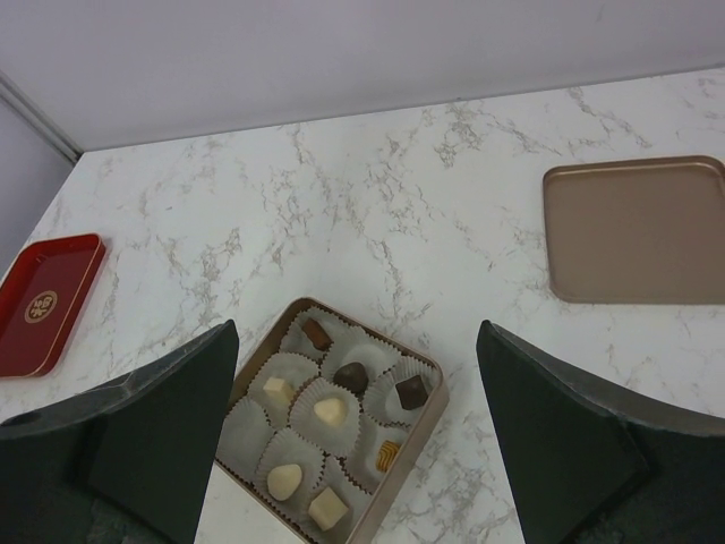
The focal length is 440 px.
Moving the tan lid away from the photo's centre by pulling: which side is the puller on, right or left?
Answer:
right
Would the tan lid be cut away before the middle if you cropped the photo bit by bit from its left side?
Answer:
no
